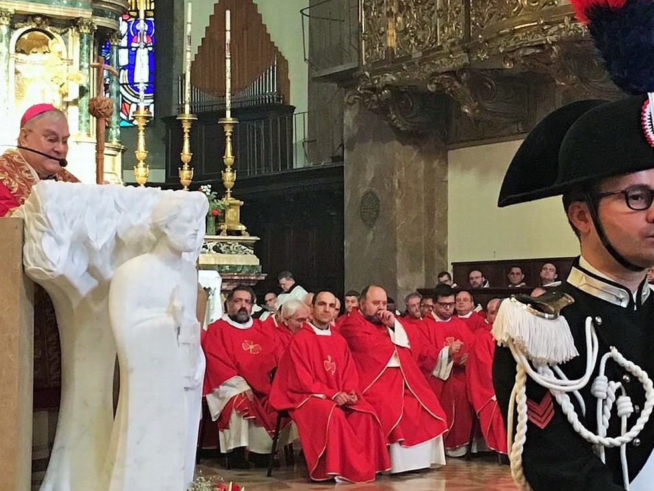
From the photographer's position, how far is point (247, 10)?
2308 cm

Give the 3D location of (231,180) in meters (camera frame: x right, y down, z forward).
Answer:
(-0.99, -0.67, 13.02)

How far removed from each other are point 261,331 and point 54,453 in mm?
6691

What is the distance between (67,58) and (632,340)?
16.7m

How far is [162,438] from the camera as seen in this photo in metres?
4.69

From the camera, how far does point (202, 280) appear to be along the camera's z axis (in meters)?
13.4

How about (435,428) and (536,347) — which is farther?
(435,428)

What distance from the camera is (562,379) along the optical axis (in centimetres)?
229

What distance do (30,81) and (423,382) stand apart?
9355mm

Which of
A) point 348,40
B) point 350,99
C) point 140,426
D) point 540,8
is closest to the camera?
point 140,426

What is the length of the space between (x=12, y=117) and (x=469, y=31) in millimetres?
6871

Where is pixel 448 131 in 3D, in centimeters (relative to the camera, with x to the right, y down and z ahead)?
(173, -163, 1798)

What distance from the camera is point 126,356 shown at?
4.64m

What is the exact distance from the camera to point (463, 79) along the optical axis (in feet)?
51.3

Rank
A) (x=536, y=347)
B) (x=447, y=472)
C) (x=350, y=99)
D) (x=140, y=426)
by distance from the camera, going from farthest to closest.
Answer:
(x=350, y=99), (x=447, y=472), (x=140, y=426), (x=536, y=347)

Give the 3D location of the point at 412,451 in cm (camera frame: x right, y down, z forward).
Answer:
(73, 175, 1075)

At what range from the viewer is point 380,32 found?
16700mm

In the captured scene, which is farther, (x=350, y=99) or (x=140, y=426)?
(x=350, y=99)

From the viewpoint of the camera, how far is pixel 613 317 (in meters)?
2.39

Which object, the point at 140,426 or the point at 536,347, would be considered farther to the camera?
the point at 140,426

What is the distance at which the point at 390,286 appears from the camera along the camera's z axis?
17779 millimetres

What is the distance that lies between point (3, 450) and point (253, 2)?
19.2 m

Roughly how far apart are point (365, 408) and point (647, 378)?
8.24 meters
